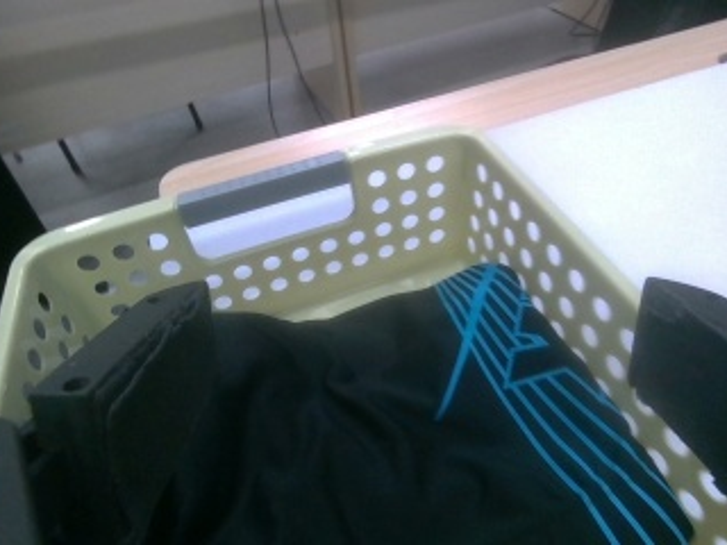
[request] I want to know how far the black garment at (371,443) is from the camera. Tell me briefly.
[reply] Estimated at 0.190 metres.
